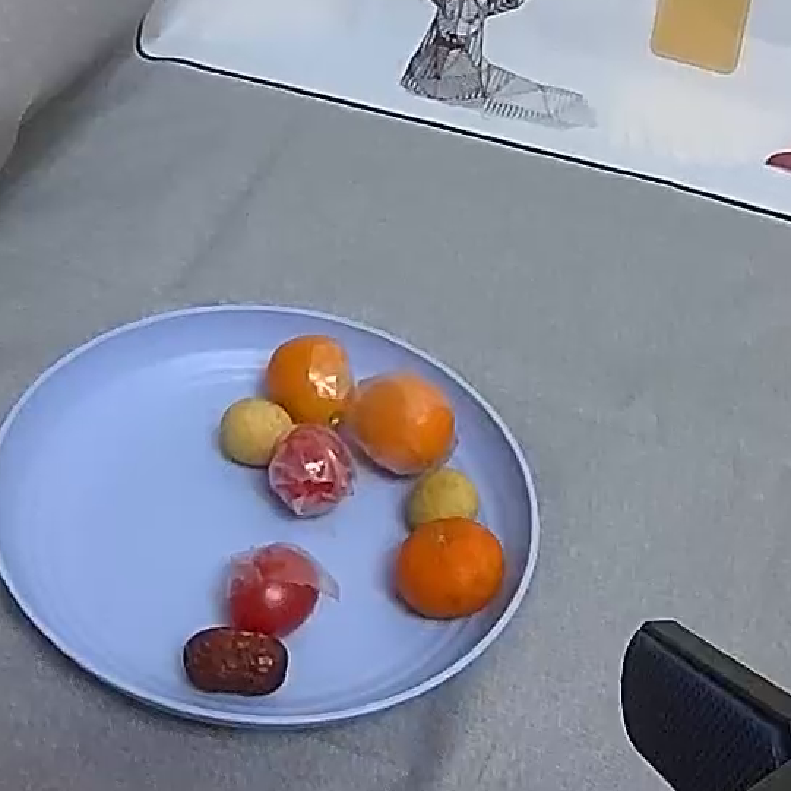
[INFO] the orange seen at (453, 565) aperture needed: 3.8 cm
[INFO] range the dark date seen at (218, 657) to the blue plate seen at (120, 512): 8.3 cm
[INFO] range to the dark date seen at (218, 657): 34.1 cm
